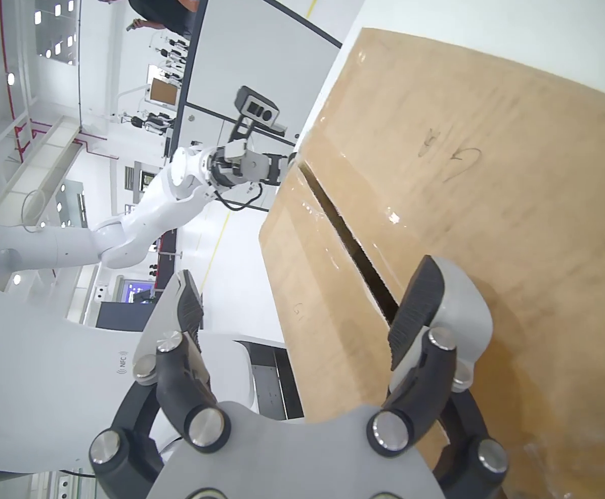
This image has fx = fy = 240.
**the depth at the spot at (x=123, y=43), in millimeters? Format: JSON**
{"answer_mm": 3915}

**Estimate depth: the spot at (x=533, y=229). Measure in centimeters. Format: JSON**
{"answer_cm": 9.5}

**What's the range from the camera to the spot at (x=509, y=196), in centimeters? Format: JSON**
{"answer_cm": 10.4}

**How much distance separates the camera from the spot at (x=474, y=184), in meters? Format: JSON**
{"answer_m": 0.117}

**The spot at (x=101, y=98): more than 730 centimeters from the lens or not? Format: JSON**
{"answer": false}

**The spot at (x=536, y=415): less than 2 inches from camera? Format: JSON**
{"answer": false}

